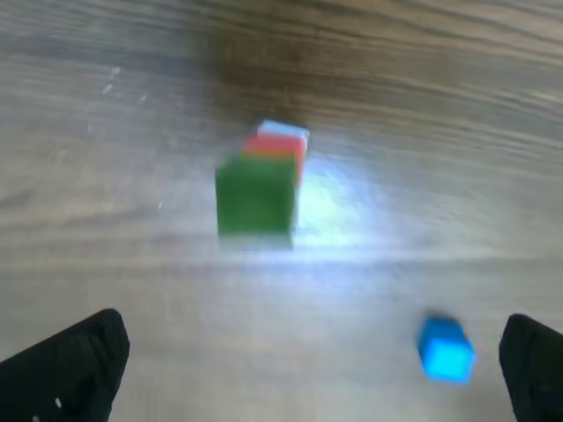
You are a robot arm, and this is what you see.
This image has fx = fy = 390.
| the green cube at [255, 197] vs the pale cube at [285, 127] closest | green cube |
